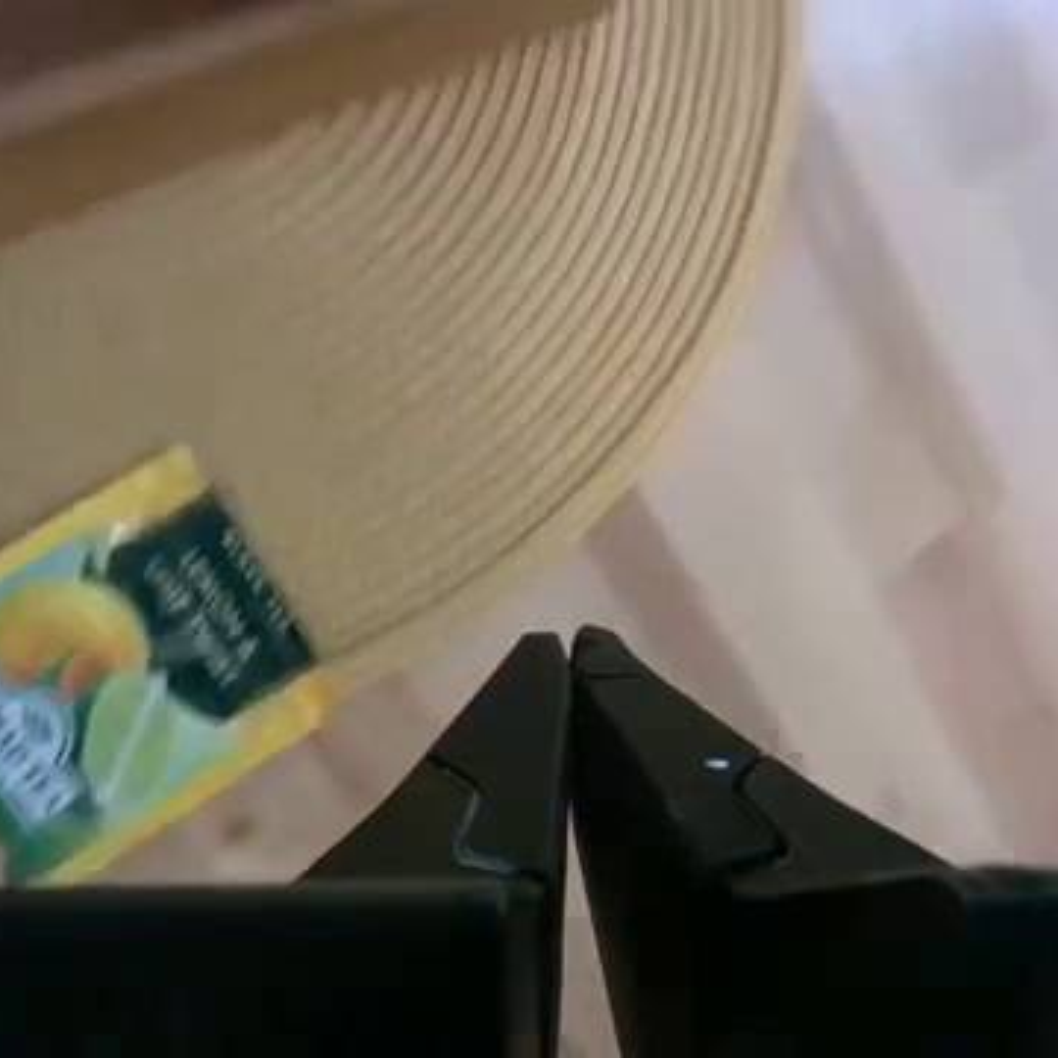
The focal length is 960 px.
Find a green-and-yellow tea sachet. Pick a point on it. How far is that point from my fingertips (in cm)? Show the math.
Where the fingertips would meet: pixel (586, 688), depth ≈ 10.9 cm
Green-and-yellow tea sachet: pixel (89, 677), depth ≈ 20.2 cm
Forward = object depth − fingertip depth = 20.2 − 10.9 = 9.3 cm
Right of the fingertips ≈ -9.6 cm
Down from the fingertips ≈ 1.4 cm
Straight-line distance = √(forward² + right² + down²) = √(9.3² + (-9.6)² + 1.4²) = 13.4 cm
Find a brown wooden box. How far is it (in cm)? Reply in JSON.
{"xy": [10, 107], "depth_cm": 15.4}
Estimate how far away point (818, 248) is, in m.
0.265
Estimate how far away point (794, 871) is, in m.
0.058
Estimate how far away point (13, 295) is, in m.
0.196
